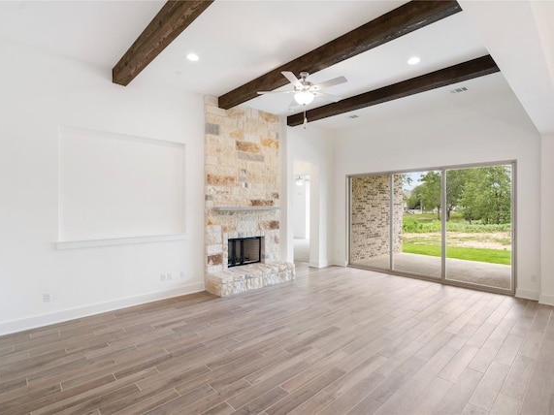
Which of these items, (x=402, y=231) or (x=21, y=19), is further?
(x=402, y=231)

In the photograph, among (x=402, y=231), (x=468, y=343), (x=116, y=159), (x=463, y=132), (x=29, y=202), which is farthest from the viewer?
(x=402, y=231)

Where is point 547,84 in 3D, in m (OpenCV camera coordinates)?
(2.70, -1.22, 2.84)

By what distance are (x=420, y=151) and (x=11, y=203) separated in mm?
6664

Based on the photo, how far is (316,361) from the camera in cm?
291

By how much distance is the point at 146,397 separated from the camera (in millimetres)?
2442

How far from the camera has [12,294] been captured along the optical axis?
3.72 meters

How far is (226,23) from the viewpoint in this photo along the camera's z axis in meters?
3.15

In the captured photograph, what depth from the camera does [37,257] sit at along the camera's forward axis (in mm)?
3876

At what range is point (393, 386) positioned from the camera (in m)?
2.48

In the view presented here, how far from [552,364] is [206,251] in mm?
4817

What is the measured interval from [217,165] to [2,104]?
9.48 feet

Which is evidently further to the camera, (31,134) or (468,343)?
(31,134)

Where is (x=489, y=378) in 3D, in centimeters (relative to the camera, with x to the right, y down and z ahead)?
(188, 152, 255)

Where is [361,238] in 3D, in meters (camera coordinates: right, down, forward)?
(2.19, 0.79, 7.58)

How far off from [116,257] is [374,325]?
12.4ft

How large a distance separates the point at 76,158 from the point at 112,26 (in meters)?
1.82

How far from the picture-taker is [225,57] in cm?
391

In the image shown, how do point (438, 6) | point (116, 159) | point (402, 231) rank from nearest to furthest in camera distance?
1. point (438, 6)
2. point (116, 159)
3. point (402, 231)

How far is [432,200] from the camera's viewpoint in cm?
603

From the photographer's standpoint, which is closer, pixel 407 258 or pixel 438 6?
pixel 438 6

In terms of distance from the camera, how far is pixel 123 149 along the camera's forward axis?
4.61 m

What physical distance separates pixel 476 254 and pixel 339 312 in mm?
3409
